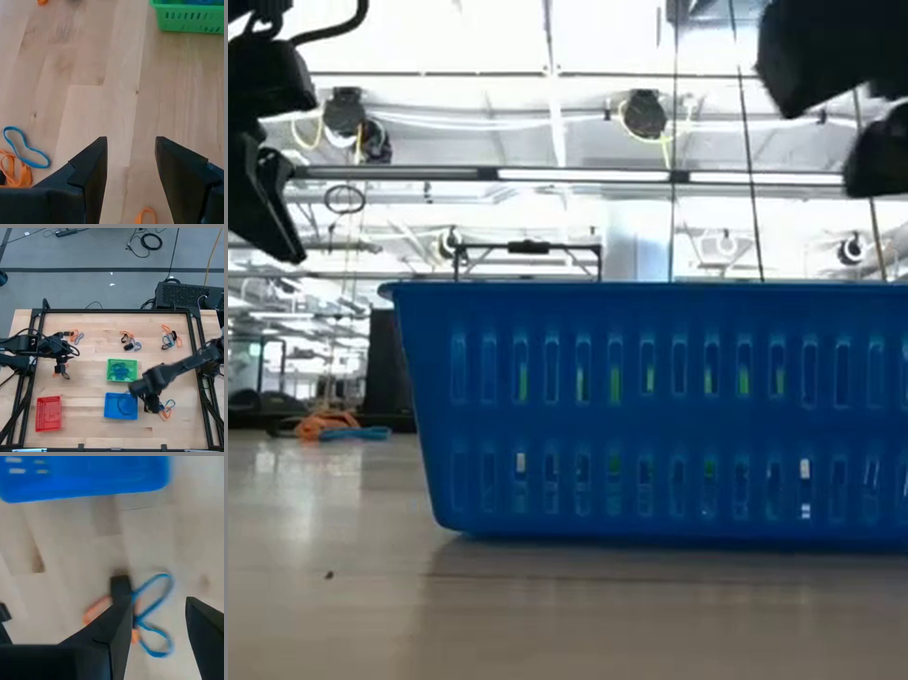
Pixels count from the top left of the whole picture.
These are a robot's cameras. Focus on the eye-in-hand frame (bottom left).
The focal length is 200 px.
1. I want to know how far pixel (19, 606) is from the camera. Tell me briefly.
The depth is 0.268 m.
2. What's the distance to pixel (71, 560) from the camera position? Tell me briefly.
Approximately 0.219 m.
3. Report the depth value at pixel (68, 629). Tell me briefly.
It's 0.262 m away.
